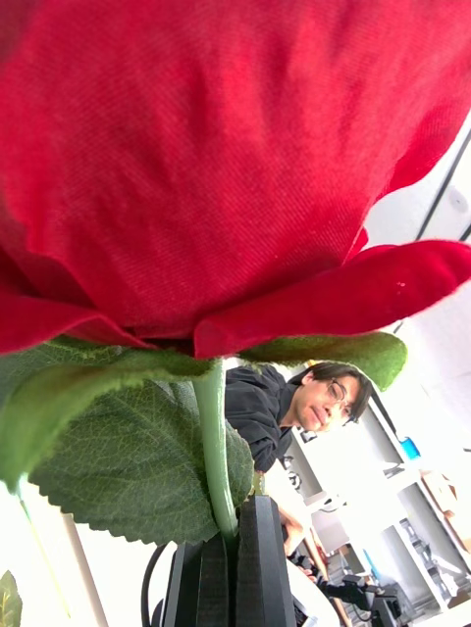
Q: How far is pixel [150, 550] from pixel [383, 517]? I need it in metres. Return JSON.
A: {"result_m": 2.34}
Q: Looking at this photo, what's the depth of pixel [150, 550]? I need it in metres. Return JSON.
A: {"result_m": 0.65}
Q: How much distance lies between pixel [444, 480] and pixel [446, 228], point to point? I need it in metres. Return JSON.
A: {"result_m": 3.40}
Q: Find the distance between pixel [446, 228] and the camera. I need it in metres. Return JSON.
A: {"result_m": 3.21}
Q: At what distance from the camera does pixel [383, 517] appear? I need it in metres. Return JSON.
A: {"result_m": 2.49}
